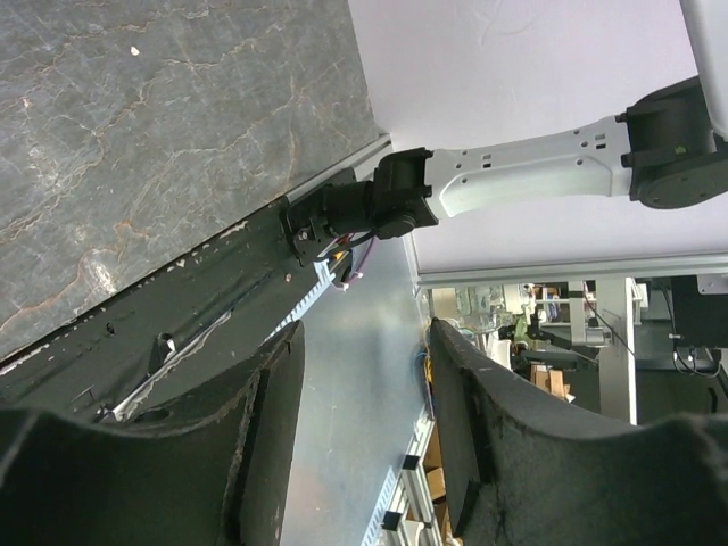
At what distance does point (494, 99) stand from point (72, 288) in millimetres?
661

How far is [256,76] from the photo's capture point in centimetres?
45.9

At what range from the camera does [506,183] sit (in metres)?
0.448

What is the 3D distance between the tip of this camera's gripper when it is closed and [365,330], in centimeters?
51.3

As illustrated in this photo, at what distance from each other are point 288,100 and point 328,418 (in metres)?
0.378

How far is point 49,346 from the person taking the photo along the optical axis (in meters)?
0.258

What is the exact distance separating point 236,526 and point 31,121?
286 millimetres

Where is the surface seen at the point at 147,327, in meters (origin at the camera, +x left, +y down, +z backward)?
(0.161, 0.038, -0.320)

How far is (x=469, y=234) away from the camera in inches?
33.02

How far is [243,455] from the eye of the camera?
79 millimetres

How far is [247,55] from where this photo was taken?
17.59 inches

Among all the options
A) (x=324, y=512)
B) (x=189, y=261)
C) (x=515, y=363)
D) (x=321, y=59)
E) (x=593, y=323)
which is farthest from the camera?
(x=515, y=363)

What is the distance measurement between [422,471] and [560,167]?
0.576m

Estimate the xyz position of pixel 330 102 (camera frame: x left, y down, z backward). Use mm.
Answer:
(56, -235, -610)

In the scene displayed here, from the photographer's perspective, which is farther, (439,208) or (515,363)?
(515,363)

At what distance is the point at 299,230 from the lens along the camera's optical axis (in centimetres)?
49.3

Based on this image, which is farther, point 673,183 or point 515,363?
point 515,363

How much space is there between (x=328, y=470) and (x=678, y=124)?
50.6 cm

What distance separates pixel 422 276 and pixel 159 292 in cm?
62.7

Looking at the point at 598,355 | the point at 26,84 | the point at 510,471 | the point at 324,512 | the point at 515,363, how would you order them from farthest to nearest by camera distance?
the point at 515,363 > the point at 598,355 > the point at 324,512 > the point at 26,84 > the point at 510,471

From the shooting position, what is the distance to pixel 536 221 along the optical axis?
2.584 feet

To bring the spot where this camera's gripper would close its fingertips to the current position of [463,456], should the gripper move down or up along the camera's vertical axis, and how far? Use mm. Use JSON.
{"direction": "down", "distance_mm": 19}

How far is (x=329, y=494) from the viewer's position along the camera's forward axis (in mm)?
533

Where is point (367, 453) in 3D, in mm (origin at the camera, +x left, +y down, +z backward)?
(4, 257, -639)

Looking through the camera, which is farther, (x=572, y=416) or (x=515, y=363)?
(x=515, y=363)

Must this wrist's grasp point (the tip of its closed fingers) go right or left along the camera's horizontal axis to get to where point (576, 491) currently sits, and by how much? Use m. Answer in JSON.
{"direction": "right", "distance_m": 0.026}

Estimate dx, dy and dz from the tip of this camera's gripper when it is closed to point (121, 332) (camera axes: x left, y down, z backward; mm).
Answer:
(167, 20, -151)
